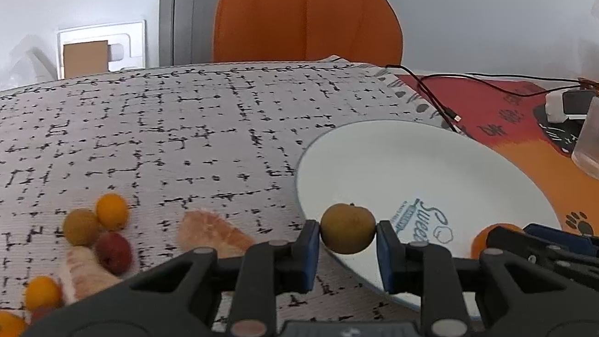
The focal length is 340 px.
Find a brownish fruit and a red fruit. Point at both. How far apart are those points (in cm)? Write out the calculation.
Brownish fruit: pixel (346, 227), depth: about 13.8 cm
Red fruit: pixel (113, 254), depth: about 15.8 cm
Offset in the image plane: about 14.0 cm
Depth offset = 15.8 - 13.8 = 2.0 cm
Distance = sqrt(offset in the image plane^2 + depth offset^2) = sqrt(14.0^2 + 2.0^2) = 14.1 cm
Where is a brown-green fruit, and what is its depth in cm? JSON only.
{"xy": [80, 229], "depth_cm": 16.2}
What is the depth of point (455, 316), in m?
0.063
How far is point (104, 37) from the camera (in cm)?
122.1
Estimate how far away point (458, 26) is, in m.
1.016
